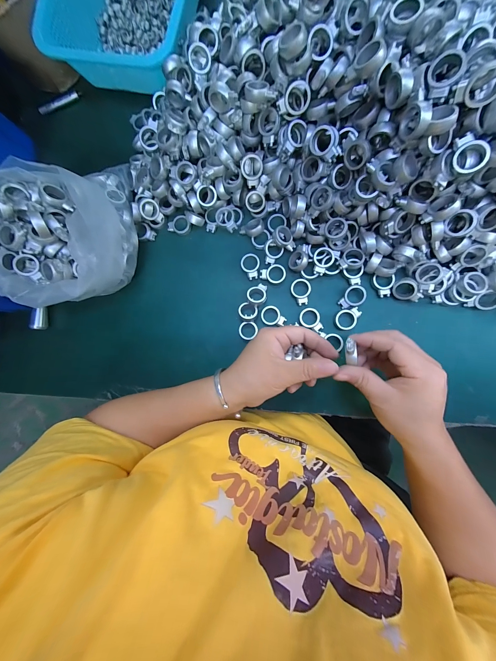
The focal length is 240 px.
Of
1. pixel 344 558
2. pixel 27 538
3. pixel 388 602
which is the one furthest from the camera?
pixel 344 558

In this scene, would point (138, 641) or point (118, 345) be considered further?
point (118, 345)

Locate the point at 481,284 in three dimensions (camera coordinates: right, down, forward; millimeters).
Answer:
(265, -52, 272)

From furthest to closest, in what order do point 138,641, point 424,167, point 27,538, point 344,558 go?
point 424,167, point 344,558, point 27,538, point 138,641

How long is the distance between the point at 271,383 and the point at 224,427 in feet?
0.22

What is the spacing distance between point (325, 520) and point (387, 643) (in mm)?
60

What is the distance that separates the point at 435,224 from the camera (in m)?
0.25

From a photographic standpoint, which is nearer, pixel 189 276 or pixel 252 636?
pixel 252 636

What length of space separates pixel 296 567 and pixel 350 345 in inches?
6.68

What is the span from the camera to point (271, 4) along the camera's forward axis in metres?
0.23

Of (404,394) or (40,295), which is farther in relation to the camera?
(40,295)

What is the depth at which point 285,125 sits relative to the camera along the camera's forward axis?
0.26 m

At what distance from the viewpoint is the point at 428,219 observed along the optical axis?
9.87 inches

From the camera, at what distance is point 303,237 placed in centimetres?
31.2

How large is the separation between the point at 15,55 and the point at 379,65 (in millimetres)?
468

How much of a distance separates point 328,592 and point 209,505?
0.09 metres

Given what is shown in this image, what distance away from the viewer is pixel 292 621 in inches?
5.13

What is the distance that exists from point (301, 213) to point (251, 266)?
8.8cm

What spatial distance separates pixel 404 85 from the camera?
0.677 ft

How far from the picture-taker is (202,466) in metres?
0.19

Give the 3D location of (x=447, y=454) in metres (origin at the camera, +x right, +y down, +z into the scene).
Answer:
(0.179, 0.112, 0.215)

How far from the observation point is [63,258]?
0.909ft

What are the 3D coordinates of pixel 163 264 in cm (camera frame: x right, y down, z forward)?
(-12.5, -9.9, 35.5)
